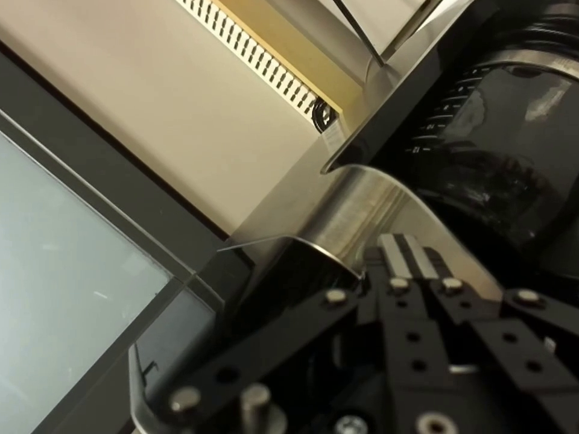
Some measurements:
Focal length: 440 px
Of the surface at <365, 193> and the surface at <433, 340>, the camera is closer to the surface at <433, 340>.
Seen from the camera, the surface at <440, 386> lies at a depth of 0.080 meters.
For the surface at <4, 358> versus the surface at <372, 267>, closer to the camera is the surface at <372, 267>.
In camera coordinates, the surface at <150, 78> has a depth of 0.580 meters.
